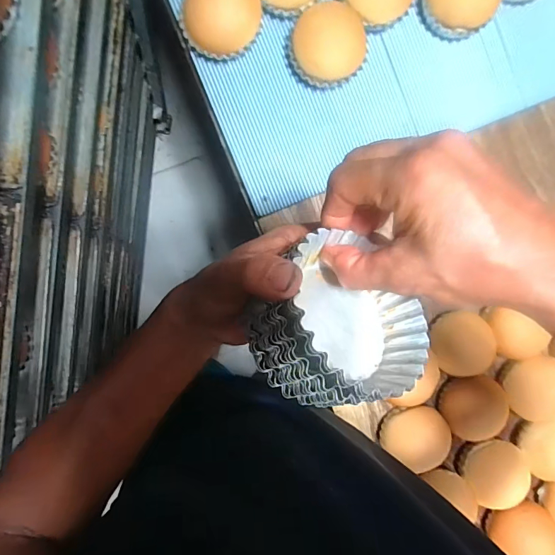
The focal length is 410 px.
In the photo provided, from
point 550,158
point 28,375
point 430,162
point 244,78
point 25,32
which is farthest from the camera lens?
point 550,158

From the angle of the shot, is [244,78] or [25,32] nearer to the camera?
[25,32]

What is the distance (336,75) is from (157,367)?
42.1 centimetres

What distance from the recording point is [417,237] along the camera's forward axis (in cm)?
20.9

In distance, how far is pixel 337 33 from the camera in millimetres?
515

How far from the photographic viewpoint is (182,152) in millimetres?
1211

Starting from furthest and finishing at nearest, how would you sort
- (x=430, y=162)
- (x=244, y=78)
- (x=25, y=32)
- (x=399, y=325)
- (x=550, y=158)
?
(x=550, y=158) > (x=244, y=78) > (x=25, y=32) > (x=399, y=325) > (x=430, y=162)

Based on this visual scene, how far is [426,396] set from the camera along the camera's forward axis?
0.57 metres

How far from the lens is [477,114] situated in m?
0.59

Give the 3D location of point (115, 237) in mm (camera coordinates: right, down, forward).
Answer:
(-320, -78, 796)

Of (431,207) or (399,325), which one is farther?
(399,325)

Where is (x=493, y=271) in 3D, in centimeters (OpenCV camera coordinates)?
(10.3, -0.2, 20.3)

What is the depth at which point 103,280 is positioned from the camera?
739 mm

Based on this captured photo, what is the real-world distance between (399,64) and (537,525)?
66.4 cm

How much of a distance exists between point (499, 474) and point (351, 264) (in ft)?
1.72

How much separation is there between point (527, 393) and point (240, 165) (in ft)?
1.69

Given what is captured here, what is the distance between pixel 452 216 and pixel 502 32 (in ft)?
1.75

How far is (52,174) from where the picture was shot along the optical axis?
47.9 centimetres

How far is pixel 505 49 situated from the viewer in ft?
1.94

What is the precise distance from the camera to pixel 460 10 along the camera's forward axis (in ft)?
1.80

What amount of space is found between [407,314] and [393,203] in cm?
9.0

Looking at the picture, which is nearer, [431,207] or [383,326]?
[431,207]

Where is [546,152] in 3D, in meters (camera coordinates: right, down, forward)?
(0.392, -0.181, 0.636)
